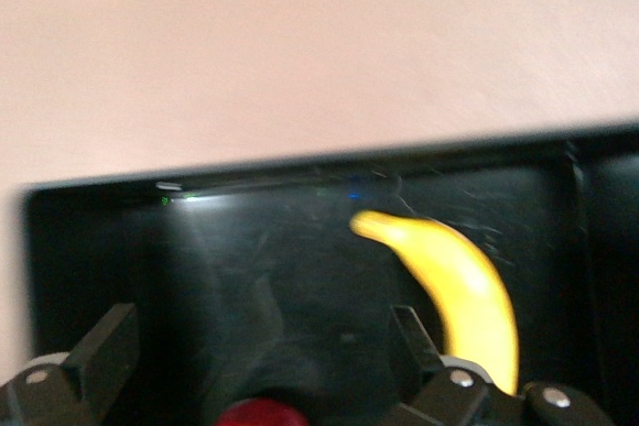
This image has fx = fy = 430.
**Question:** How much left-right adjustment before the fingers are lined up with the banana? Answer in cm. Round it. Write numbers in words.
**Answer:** eleven centimetres to the right

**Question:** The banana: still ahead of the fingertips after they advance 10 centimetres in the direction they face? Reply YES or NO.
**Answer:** NO

